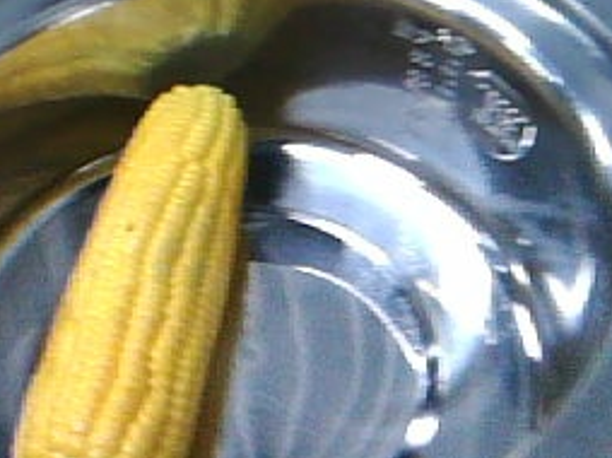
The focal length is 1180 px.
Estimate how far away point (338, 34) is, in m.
0.392
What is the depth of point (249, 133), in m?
0.424
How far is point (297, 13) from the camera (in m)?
0.392
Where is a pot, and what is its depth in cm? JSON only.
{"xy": [473, 360], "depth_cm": 38.2}
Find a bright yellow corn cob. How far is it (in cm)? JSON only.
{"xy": [114, 396], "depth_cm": 32.6}
